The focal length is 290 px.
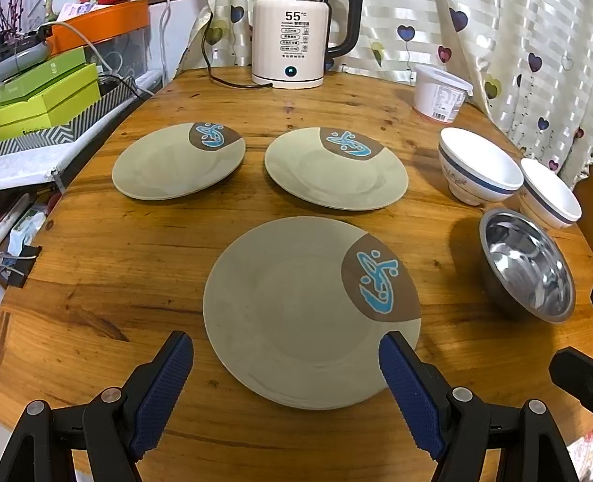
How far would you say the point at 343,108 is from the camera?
1.461ft

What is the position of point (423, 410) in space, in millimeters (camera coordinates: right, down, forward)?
(38, 49, 69)

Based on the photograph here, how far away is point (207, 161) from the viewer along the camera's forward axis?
29.8 cm

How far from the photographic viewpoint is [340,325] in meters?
0.189

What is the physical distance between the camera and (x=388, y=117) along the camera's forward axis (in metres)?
0.443

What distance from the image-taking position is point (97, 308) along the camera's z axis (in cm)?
18.2

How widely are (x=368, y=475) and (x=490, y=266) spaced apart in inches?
6.82

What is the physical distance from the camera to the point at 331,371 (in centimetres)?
16.4

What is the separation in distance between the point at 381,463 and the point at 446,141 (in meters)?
0.308

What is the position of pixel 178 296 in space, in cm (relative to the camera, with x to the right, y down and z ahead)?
(-8.7, 4.0, 19.8)

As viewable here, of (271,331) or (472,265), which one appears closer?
(271,331)

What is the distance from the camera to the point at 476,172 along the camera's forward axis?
0.797ft

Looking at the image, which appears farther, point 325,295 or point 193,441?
point 325,295

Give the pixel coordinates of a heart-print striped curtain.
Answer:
(498, 13)

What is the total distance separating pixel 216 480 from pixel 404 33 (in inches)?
33.74

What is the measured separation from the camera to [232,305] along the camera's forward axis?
18.7cm

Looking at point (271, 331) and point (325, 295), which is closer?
point (271, 331)
